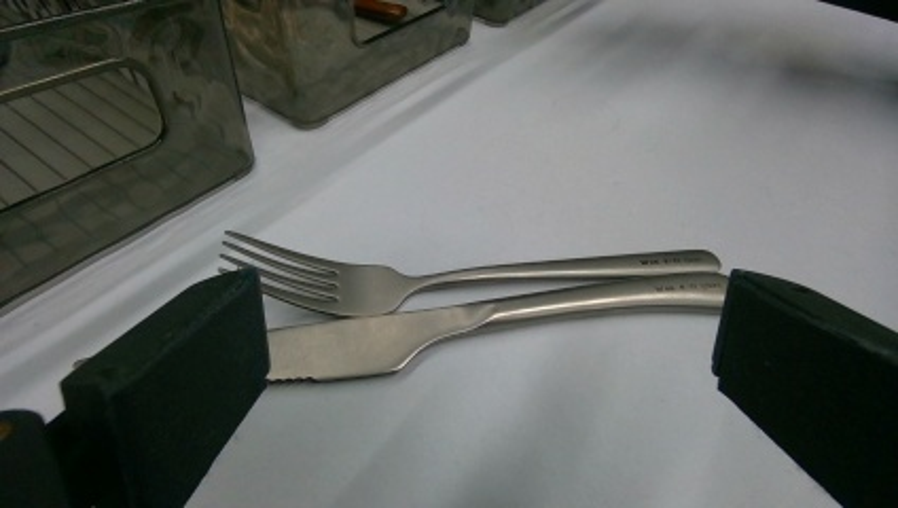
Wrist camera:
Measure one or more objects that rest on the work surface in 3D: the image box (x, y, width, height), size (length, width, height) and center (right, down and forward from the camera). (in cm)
- silver metal fork: [220, 231, 500, 87], [19.9, 3.5, 1.5], [1.5, 0.7, 17.3] cm

